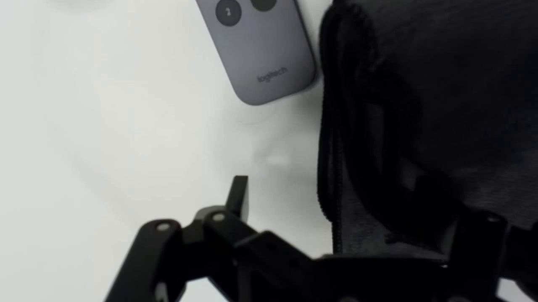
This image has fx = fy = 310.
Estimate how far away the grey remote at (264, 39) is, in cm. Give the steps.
Real size ≈ 4.8 cm
Endpoints: (219, 55), (305, 26)
Size in pixels = √((305 - 219)² + (55 - 26)²) = 91 px
Depth = focal length × real size / size in pixels = 310 × 4.8 / 91 = 16.4 cm
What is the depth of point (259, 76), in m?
0.17
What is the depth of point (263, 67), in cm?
16.7
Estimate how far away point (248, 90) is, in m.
0.17
